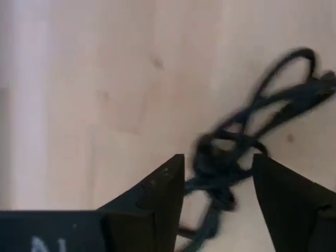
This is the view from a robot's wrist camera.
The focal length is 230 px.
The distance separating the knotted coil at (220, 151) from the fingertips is 2.9cm.
